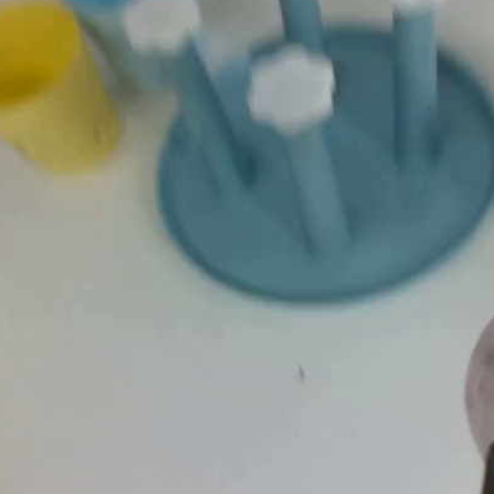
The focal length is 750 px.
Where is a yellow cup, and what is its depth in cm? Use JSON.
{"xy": [19, 67], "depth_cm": 42.7}
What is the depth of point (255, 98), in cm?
27.7
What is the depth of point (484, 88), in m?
0.42
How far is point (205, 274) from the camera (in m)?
0.41
